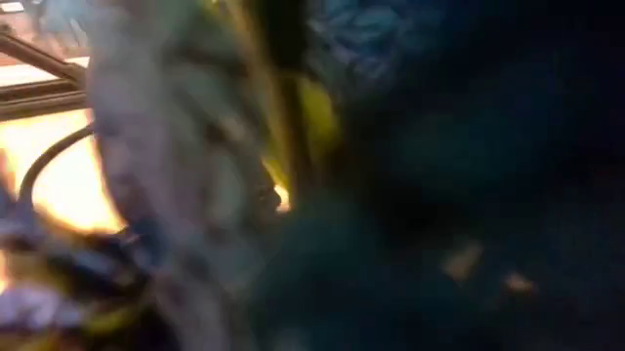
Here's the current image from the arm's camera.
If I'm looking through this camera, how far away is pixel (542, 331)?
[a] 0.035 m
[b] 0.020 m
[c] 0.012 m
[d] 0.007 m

a

